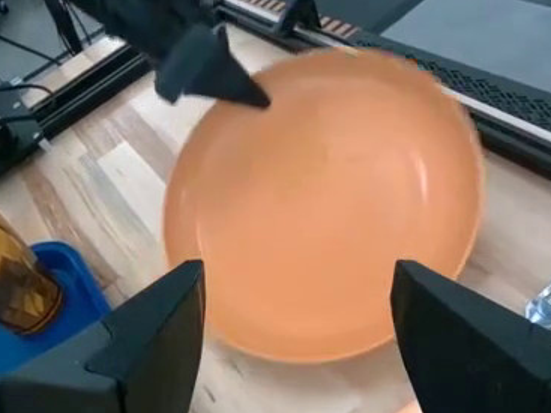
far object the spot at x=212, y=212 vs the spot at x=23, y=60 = spot at x=23, y=60
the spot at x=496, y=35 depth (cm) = 194
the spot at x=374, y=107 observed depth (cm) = 41
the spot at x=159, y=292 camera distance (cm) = 9
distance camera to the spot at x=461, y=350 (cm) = 8
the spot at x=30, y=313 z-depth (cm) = 42
